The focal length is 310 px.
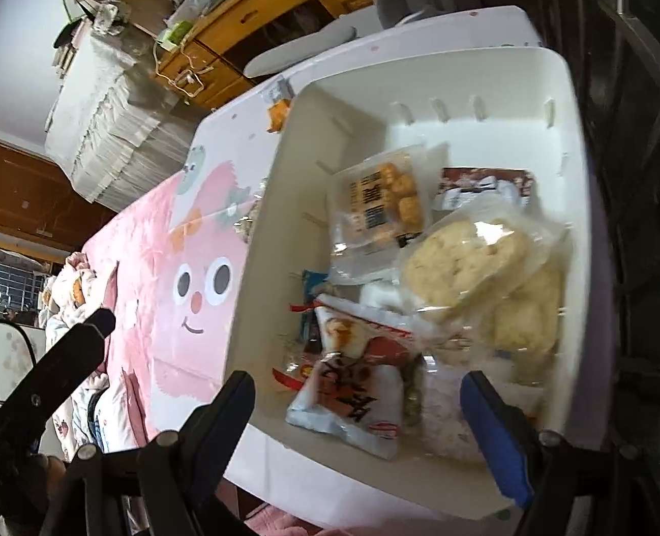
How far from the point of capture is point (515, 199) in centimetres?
20.5

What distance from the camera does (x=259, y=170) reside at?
1.410 feet

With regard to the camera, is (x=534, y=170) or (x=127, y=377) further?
(x=127, y=377)

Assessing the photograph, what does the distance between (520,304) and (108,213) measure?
3.544 m

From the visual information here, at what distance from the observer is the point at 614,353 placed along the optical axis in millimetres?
152

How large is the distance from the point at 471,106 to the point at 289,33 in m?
1.520

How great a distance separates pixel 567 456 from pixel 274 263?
0.256 meters

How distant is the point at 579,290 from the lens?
0.122 metres

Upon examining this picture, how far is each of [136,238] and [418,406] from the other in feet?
3.876

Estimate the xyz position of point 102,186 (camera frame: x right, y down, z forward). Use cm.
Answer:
(-174.2, -64.7, 184.5)

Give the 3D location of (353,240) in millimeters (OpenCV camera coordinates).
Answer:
(19, -23, 256)

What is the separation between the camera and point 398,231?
23.0 centimetres

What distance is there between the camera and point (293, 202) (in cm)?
28.9

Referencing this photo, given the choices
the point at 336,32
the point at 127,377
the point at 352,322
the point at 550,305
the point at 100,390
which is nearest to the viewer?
the point at 550,305

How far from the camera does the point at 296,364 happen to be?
0.890 feet

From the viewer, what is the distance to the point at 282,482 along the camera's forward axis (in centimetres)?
28.9

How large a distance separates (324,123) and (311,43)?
0.278 metres

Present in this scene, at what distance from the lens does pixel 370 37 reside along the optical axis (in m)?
0.380

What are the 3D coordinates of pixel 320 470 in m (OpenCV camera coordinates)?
(-0.014, 0.204, 0.268)

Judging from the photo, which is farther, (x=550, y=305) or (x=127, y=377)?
(x=127, y=377)

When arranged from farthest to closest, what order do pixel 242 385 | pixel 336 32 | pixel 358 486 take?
1. pixel 336 32
2. pixel 358 486
3. pixel 242 385

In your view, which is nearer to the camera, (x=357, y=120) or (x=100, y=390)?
(x=357, y=120)

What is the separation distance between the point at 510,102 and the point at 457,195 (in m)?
0.106
